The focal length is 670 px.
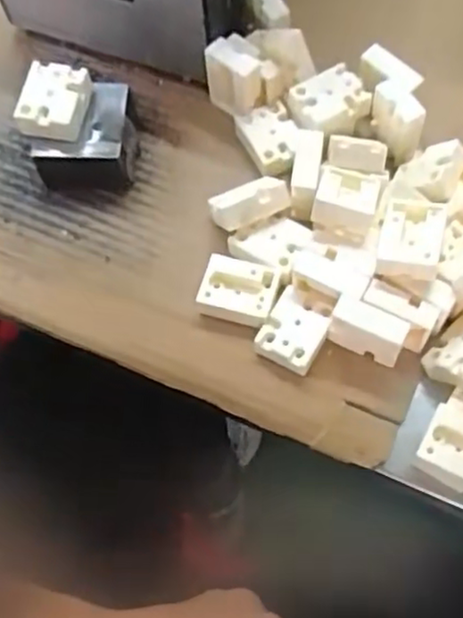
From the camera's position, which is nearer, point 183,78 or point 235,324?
point 235,324

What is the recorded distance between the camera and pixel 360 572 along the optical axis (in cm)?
95.4

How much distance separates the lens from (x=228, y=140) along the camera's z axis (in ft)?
1.290

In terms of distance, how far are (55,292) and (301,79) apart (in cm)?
17.4

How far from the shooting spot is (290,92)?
0.375 metres

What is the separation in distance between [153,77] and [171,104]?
0.021m

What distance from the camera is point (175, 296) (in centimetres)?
34.8

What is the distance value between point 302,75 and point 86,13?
0.397ft

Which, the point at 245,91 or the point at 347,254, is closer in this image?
the point at 347,254

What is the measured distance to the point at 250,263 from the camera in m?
0.338

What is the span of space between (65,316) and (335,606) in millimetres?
776

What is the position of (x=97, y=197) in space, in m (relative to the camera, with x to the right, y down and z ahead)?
(-0.069, -0.056, 0.382)

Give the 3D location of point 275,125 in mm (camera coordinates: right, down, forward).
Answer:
(25, -95, 377)

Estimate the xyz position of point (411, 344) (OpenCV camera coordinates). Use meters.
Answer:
(0.090, 0.018, 0.327)

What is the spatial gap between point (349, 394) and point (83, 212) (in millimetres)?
171

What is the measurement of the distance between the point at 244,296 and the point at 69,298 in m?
0.088

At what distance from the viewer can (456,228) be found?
321 millimetres

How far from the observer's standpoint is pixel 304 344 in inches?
12.44

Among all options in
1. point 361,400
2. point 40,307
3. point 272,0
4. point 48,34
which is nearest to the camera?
point 361,400

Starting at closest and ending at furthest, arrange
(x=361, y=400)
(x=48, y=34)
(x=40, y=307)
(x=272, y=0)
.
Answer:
(x=361, y=400), (x=40, y=307), (x=272, y=0), (x=48, y=34)

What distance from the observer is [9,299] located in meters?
0.353

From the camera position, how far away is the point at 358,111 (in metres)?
0.372

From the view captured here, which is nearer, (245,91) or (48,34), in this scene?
(245,91)
